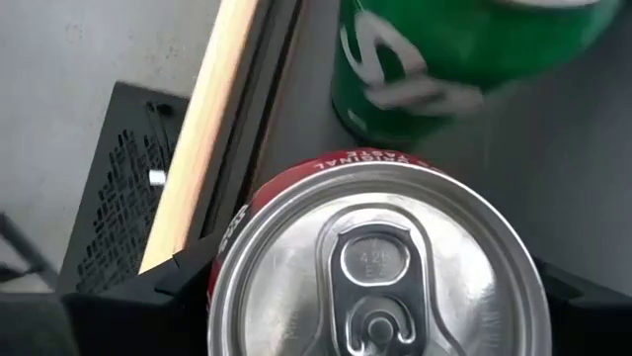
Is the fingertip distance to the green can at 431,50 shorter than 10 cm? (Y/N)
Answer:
Y
